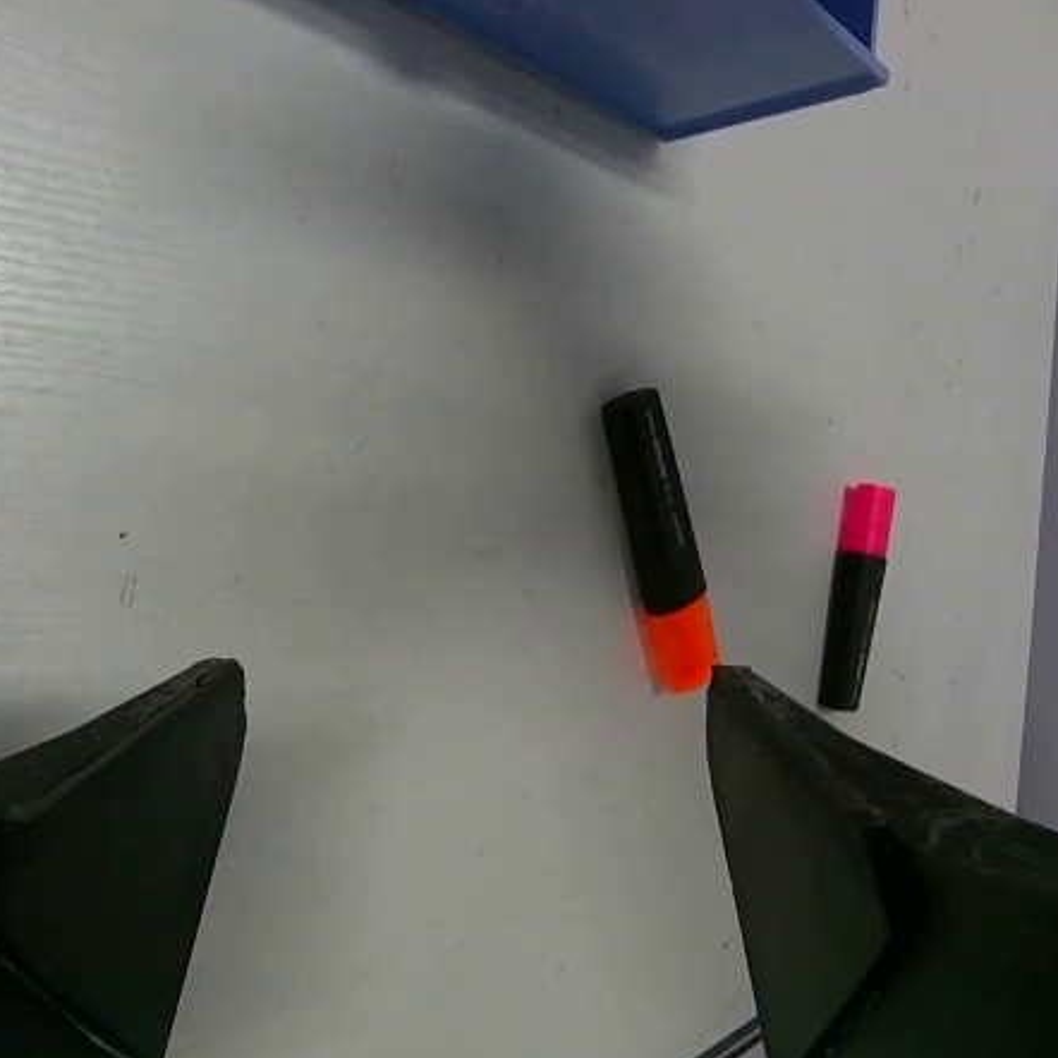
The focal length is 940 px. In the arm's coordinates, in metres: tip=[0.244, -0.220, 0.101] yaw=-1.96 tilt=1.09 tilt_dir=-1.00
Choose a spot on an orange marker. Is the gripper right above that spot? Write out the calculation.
Orange marker: at (669, 568)
Where the gripper would land: (187, 633)
Error right in the image ≈ 0.164 m
Error up in the image ≈ 0.008 m
Image right, in the arm's axes = (cos(yaw), sin(yaw)) = (cos(-1.96), sin(-1.96)) = (-0.379, -0.925)
Image up, in the arm's axes = (-sin(yaw), cos(yaw)) = (0.925, -0.379)
Move = error right * image right + error up * image up = 0.164 * (-0.379, -0.925) + 0.008 * (0.925, -0.379) = (-0.055, -0.155) m
Target = tip + move = (0.244, -0.220) + (-0.055, -0.155) = (0.189, -0.375) m
Length of the move = sqrt((-0.055)^2 + (-0.155)^2) = 0.164 m
Lined up (within 0.02 m)? 0.164 >= 0.02, so no
